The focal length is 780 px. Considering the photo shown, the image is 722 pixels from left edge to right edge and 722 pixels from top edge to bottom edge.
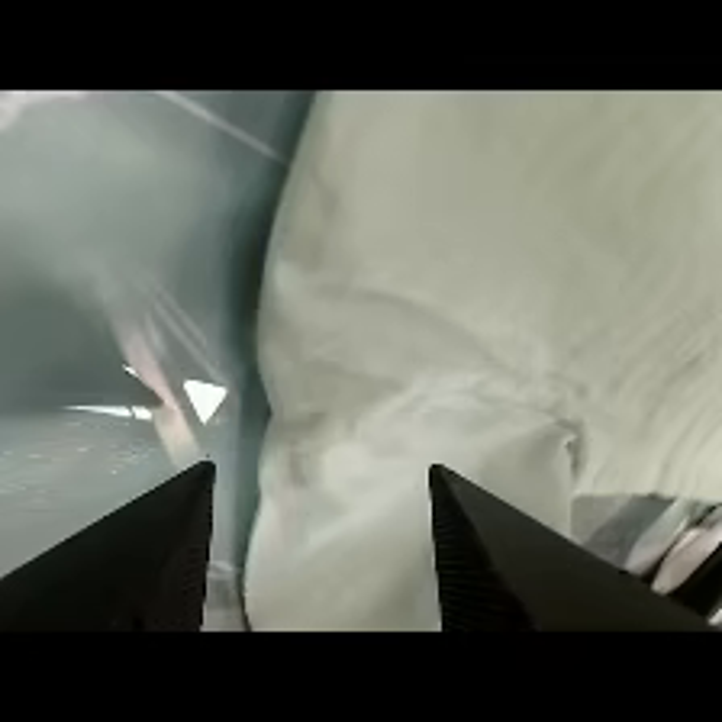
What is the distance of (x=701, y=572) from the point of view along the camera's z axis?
0.735m

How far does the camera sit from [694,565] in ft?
2.427
